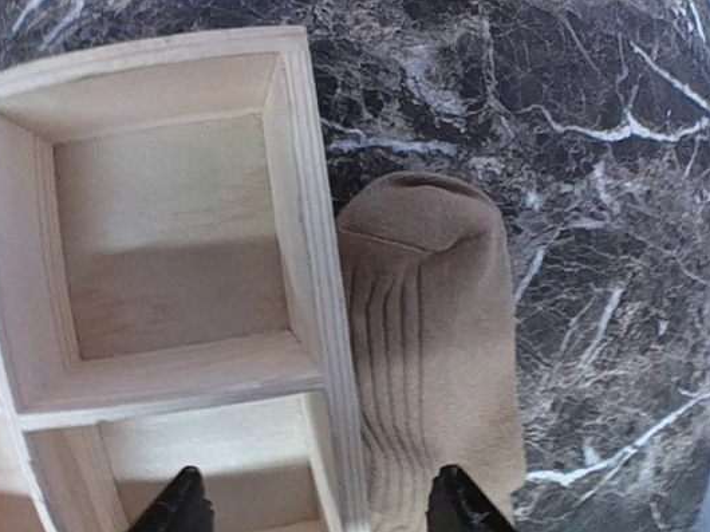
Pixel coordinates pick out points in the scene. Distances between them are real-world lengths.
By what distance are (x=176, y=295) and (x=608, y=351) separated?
18.8 cm

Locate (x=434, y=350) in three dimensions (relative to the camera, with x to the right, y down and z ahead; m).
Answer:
(0.028, 0.030, 0.159)

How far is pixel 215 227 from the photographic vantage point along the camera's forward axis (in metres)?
0.141

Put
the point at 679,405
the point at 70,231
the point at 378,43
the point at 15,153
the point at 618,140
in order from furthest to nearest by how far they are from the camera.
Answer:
the point at 679,405
the point at 618,140
the point at 378,43
the point at 70,231
the point at 15,153

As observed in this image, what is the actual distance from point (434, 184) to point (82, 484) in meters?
0.148

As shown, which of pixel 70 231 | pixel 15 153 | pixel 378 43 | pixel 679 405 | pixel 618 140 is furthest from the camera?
pixel 679 405

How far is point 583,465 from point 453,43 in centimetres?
20.0

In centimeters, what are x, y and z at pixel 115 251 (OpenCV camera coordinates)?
(-7.6, -0.5, 13.2)

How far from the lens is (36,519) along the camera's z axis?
12.5cm

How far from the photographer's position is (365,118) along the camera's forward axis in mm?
153

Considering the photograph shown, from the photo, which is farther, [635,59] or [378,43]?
[635,59]

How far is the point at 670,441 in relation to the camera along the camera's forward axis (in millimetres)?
217

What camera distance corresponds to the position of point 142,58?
0.276ft

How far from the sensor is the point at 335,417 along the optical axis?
0.327 ft

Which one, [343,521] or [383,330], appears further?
[383,330]

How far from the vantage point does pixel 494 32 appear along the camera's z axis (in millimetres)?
167

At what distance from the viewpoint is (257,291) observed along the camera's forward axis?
0.478 feet

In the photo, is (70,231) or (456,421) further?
(456,421)

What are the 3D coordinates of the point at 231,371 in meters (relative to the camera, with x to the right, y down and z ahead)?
(-0.030, 0.026, 0.107)

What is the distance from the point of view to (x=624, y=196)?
0.628 feet

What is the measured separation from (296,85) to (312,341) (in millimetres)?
58

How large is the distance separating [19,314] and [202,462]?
0.083 m

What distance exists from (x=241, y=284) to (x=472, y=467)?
0.367ft
